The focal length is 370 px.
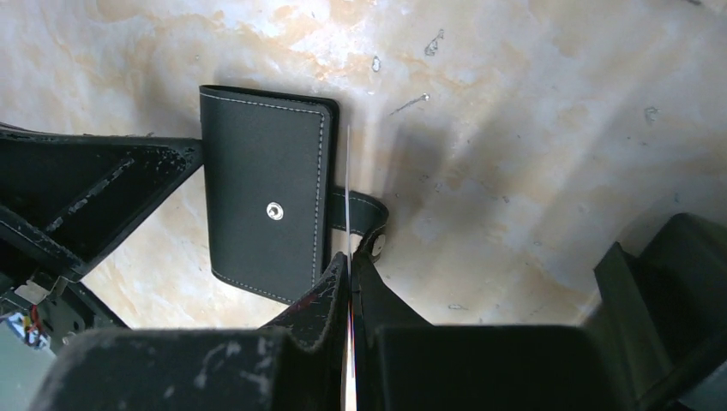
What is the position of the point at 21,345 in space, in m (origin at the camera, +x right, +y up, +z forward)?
(-0.390, -0.157, 0.417)

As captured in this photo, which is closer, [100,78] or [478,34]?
[478,34]

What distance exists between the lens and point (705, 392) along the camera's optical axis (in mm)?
69

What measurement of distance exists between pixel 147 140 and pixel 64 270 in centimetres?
6.9

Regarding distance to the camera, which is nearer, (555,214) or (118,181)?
(555,214)

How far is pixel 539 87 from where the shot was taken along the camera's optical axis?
0.133 metres

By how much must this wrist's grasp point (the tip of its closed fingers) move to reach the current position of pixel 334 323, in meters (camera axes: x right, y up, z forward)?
(-0.002, -0.005, -0.068)

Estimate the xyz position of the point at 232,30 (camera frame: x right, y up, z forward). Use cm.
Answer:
(-6.4, 8.7, 17.9)

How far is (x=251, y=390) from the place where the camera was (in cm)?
3.0

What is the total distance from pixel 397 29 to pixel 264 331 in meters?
0.143

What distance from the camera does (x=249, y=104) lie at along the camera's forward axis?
170mm

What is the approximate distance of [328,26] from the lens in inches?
6.26

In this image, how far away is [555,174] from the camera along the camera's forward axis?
14.0 centimetres

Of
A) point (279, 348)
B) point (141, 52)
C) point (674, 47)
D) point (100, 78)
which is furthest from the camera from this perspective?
point (100, 78)

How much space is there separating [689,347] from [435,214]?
0.329 ft

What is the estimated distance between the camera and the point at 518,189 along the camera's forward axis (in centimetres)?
14.7

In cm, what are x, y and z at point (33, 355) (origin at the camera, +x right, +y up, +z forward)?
(-36.9, -16.6, 41.1)

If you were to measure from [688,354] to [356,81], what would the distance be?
0.140 meters

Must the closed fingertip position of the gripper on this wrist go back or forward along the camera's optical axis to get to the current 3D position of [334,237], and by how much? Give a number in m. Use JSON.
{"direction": "forward", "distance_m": 0.036}

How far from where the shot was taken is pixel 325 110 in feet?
0.529

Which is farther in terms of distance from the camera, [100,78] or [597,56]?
[100,78]

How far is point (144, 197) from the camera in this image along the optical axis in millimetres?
181

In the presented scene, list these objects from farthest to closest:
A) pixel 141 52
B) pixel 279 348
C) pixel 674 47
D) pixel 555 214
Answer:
pixel 141 52 → pixel 555 214 → pixel 674 47 → pixel 279 348

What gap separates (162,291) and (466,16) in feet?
0.885

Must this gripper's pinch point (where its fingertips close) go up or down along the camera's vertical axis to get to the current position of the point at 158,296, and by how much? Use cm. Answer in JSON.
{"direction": "down", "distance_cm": 4.7}

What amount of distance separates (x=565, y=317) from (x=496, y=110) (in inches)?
3.59

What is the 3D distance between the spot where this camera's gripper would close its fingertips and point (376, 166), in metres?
0.046
